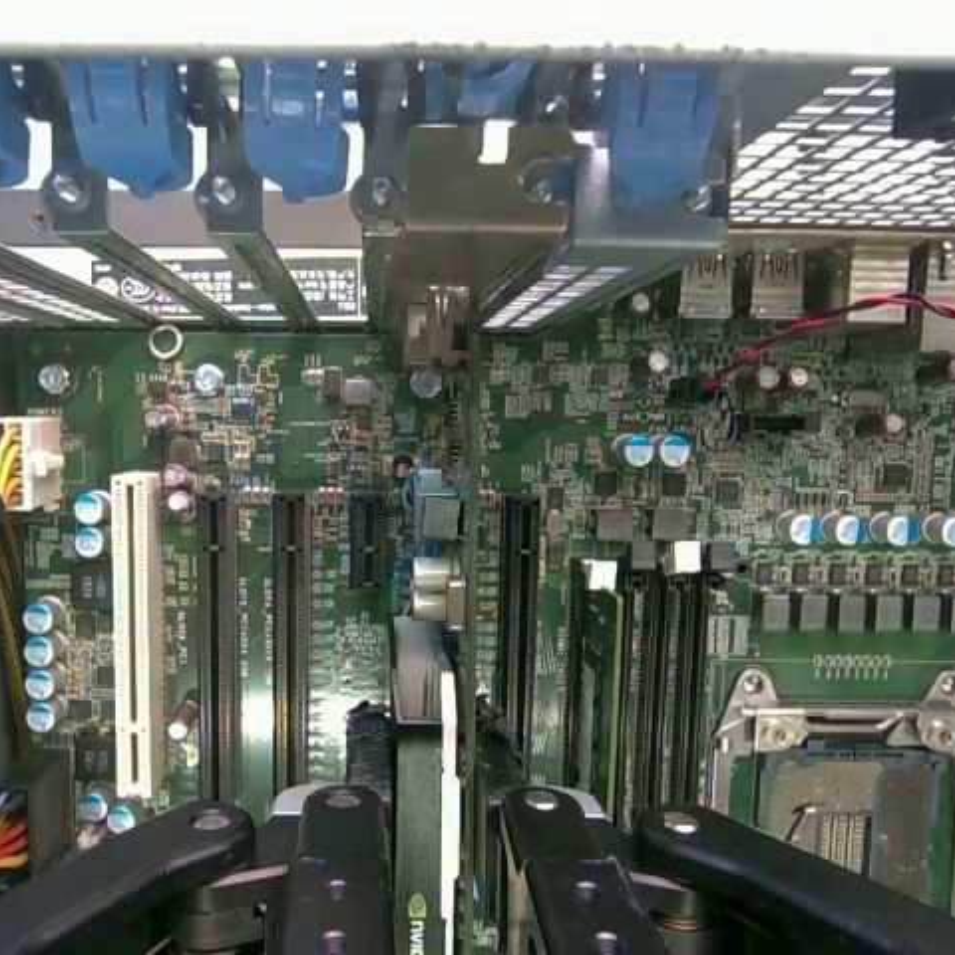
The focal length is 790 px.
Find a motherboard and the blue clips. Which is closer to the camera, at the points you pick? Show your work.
Motherboard: pixel (856, 456), depth ~ 21.2 cm
Blue clips: pixel (291, 110), depth ~ 8.8 cm
Depths: 8.8 < 21.2
Closer: blue clips
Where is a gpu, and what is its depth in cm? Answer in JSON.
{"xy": [424, 723], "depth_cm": 14.2}
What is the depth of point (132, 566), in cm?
20.4
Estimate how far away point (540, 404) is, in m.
0.211
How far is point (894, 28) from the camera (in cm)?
6.0
